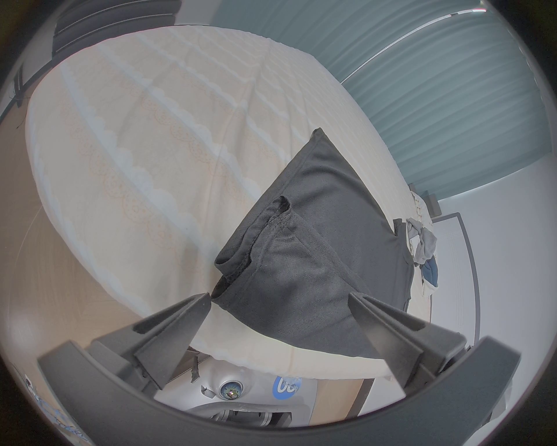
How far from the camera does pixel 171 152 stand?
0.360 ft

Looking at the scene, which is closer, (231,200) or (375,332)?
(375,332)

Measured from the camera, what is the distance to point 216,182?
127 millimetres

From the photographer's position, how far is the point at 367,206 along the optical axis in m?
0.299

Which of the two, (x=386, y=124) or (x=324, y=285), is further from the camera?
(x=386, y=124)

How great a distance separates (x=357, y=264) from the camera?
222 mm

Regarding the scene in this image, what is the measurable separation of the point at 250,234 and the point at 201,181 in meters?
0.064

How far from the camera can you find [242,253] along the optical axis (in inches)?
4.83

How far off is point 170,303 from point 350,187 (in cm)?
31.0

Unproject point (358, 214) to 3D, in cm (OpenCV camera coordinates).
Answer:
(15.2, -1.6, 26.1)

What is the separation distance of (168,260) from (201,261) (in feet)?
0.083

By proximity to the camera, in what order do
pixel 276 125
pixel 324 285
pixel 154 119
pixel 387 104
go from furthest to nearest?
pixel 387 104, pixel 276 125, pixel 324 285, pixel 154 119

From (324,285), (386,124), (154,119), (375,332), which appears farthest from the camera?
(386,124)

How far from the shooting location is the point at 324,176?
223mm

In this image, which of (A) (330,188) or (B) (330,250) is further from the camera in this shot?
(A) (330,188)

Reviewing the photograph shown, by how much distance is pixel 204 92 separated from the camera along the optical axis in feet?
0.472

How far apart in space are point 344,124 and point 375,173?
0.193 m

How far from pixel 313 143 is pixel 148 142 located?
0.770 feet

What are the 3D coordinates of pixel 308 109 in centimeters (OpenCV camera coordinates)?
(7.3, -26.2, 29.0)

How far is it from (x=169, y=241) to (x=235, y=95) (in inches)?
8.44

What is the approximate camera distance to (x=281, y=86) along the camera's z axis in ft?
0.852

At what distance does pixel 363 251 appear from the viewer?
9.52 inches

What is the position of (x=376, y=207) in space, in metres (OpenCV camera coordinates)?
(0.244, -0.039, 0.328)
